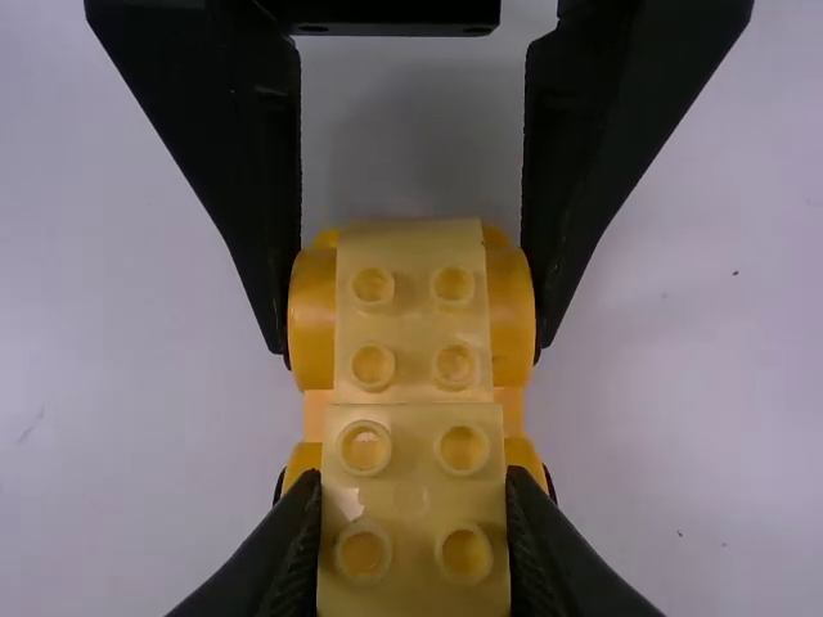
The pale block at pixel column 412, row 469: how do the jaws need to move on all three axes to get there?
Left 0.1 cm, up 1.2 cm, back 0.5 cm
